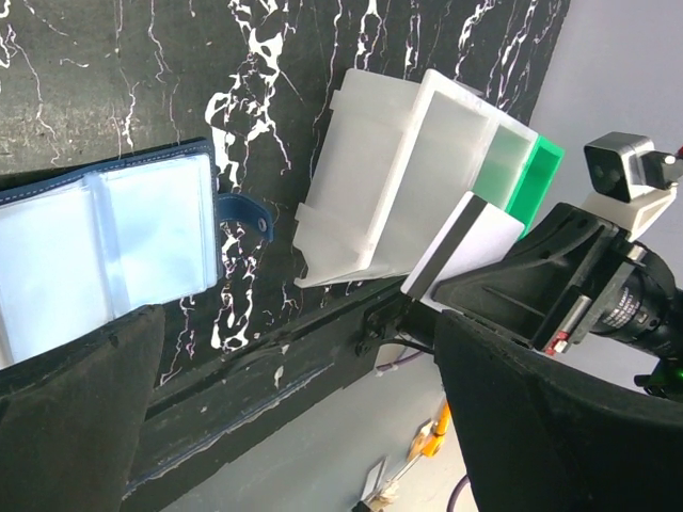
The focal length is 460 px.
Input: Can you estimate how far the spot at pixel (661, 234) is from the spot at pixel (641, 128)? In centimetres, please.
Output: ~15 cm.
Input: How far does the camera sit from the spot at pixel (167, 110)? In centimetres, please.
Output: ~26 cm.
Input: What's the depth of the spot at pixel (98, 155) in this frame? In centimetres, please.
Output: ~24 cm.
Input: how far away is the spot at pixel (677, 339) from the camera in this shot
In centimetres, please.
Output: ~35 cm.
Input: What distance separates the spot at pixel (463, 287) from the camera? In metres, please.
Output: ~0.34 m.
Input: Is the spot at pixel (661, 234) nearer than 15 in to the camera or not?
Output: No.
